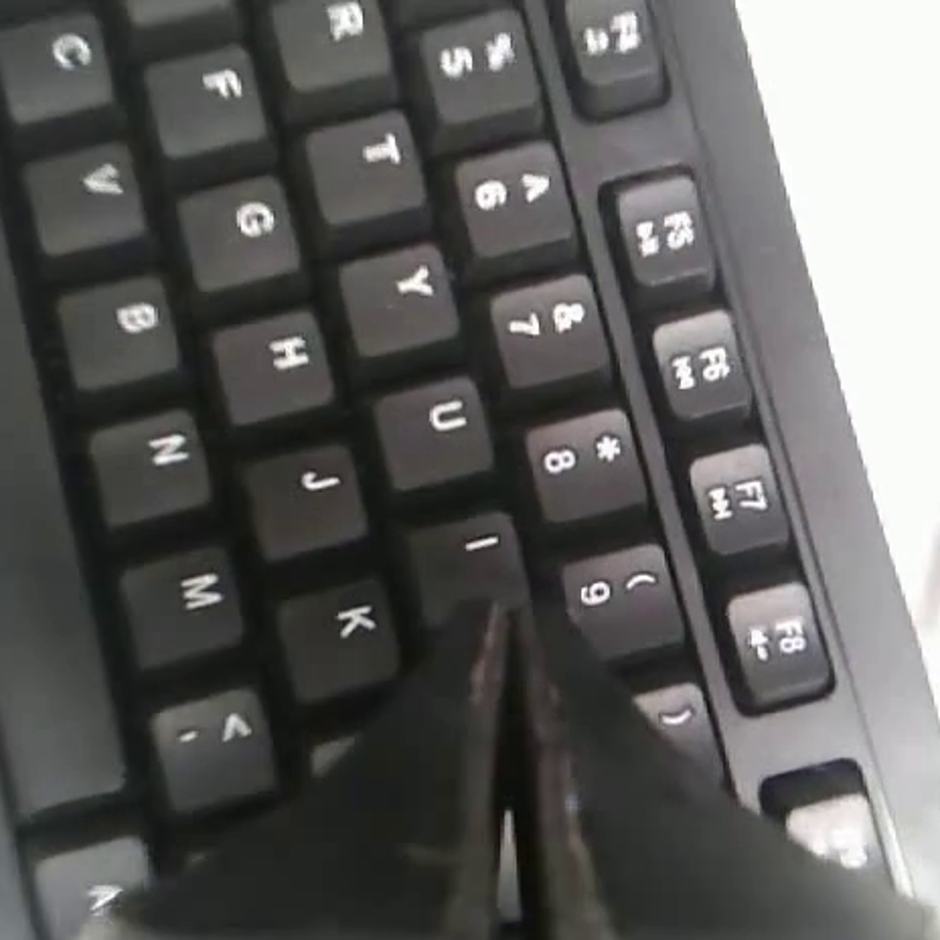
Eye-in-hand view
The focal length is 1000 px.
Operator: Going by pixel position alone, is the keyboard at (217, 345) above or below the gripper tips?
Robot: In the photo, the keyboard at (217, 345) is above the gripper tips.
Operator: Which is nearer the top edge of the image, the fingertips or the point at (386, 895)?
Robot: The fingertips are closer to the top edge than the point at (386, 895).
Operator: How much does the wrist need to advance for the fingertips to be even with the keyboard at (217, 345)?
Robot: Approx. 3.2 cm.
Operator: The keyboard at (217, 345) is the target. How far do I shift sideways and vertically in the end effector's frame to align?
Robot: The gripper should go 3.9 cm left and 3.9 cm up.
